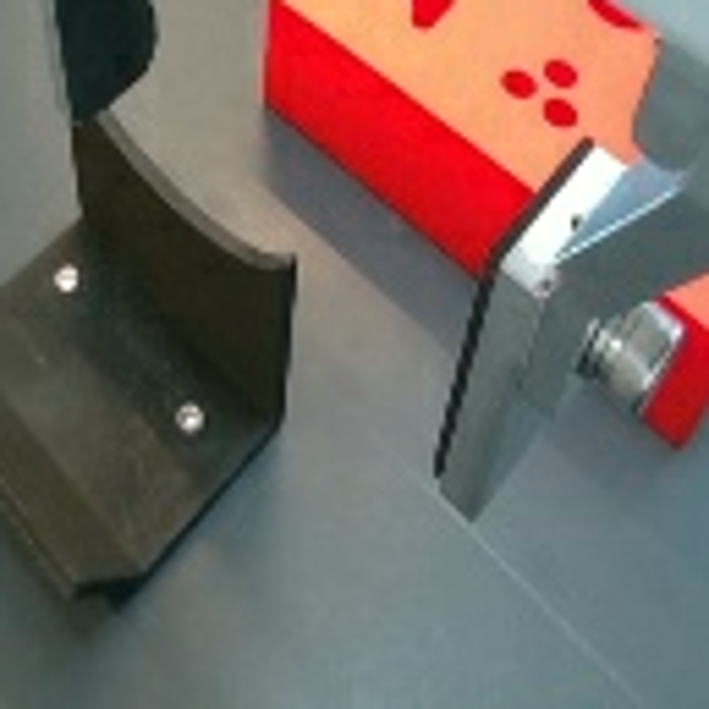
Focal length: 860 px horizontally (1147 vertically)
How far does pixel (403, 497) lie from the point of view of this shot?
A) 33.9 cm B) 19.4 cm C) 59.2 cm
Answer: A) 33.9 cm
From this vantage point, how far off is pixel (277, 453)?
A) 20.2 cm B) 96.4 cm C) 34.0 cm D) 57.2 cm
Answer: C) 34.0 cm
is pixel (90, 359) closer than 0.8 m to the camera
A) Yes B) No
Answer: A) Yes
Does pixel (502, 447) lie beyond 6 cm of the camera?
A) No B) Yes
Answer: B) Yes
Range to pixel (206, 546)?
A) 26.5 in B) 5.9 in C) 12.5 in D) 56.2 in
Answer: C) 12.5 in
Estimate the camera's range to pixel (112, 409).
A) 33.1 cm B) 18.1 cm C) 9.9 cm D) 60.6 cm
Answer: A) 33.1 cm
